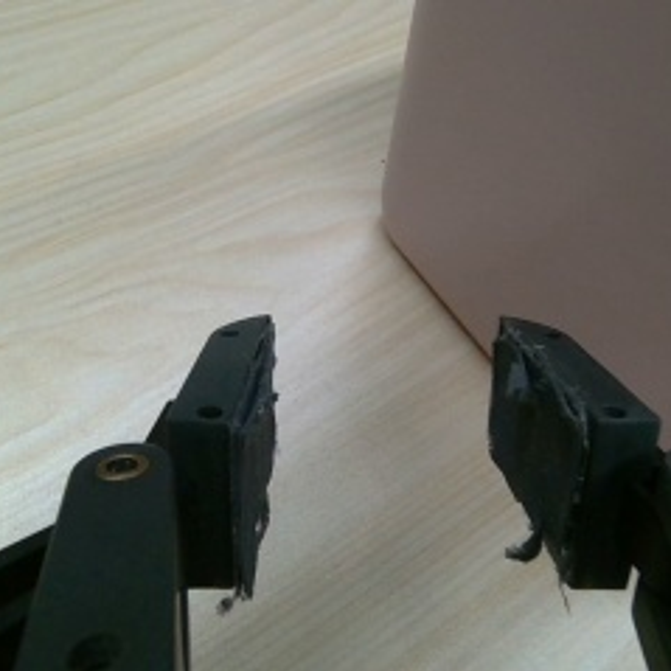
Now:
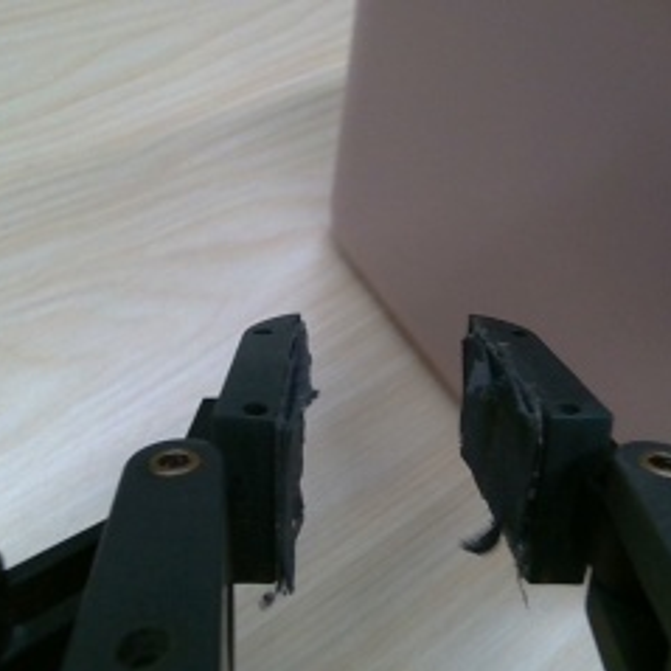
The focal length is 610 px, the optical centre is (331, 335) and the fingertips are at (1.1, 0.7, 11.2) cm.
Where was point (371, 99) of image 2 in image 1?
[424, 97]
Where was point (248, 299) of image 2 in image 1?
[301, 291]
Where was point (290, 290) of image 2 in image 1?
[343, 282]
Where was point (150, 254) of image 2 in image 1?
[201, 248]
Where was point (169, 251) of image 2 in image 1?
[221, 245]
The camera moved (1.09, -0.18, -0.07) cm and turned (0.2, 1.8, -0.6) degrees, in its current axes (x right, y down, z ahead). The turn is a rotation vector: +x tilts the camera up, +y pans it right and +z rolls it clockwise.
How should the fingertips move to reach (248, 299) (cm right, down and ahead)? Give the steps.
Same point in image 1: (301, 291)
Lens distortion: small
With the camera's turn undone = (301, 291) rotated by (-0.2, -1.8, 0.6) degrees = (282, 293)
Shift in x = 282 - 248 = 34 px
Pixels from centre = 282 - 331 = -49 px
Depth = (focal length * move right - pixels from centre * move ahead) / shift = (610 * 1.09 - (-49) * (-0.07)) / 34 = (664.9 - 3.43) / 34 = 661.47 / 34 = 19.5 cm
Right of the camera = (x - centre x) * depth / focal length = (248 - 331) * 19.5 / 610 = -2.7 cm
Down from the camera = (y - centre y) * depth / focal length = (299 - 335) * 19.5 / 610 = -1.2 cm
Offset = (right, down, depth) - fingertips = (-2.7, -1.2, 19.5) - (1.1, 0.7, 11.2) = (-3.8, -1.9, 8.3) cm
Between the fingers? no
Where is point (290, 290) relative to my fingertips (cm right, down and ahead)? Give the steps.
Same point in image 1: (343, 282)
Lens distortion: small
With the camera's turn undone = (343, 282) rotated by (-0.2, -1.8, 0.6) degrees = (324, 284)
Shift in x = 324 - 290 = 34 px
Pixels from centre = 324 - 331 = -7 px
Depth = (focal length * move right - pixels from centre * move ahead) / shift = (610 * 1.09 - (-7) * (-0.07)) / 34 = (664.9 - 0.49) / 34 = 664.41 / 34 = 19.5 cm
Right of the camera = (x - centre x) * depth / focal length = (290 - 331) * 19.5 / 610 = -1.3 cm
Down from the camera = (y - centre y) * depth / focal length = (290 - 335) * 19.5 / 610 = -1.4 cm
Offset = (right, down, depth) - fingertips = (-1.3, -1.4, 19.5) - (1.1, 0.7, 11.2) = (-2.4, -2.1, 8.3) cm
Between the fingers? no
